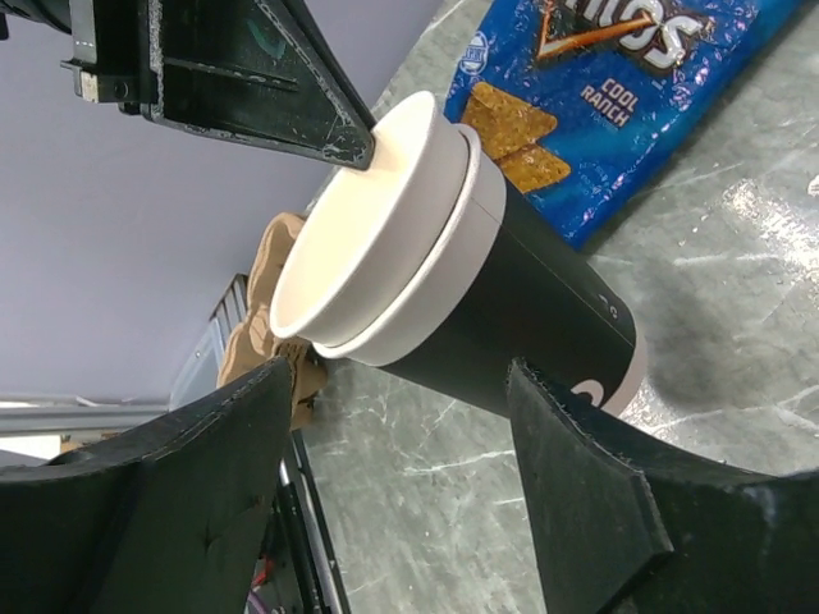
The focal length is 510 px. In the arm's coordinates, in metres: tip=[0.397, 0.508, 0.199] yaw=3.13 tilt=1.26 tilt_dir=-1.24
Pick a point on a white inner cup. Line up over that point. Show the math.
White inner cup: pixel (334, 291)
Spot straight below the gripper: (427, 369)
Offset right in the image ≈ 0.005 m (measured parallel to the ground, though from here the point appears left of the landing spot)
Offset up in the image ≈ 0.017 m
Image right, in the arm's axes = (cos(yaw), sin(yaw)) = (cos(3.13), sin(3.13)) = (-1.000, 0.012)
Image up, in the arm's axes = (-sin(yaw), cos(yaw)) = (-0.012, -1.000)
Move = offset right × image right + offset up × image up = 0.005 × (-1.000, 0.012) + 0.017 × (-0.012, -1.000) = (-0.005, -0.017) m
Goal = tip + move = (0.397, 0.508) + (-0.005, -0.017) = (0.392, 0.491) m
Distance to move = √((-0.005)² + (-0.017)²) = 0.018 m
Already lined up (within 0.02 m)? 0.018 < 0.02, so yes
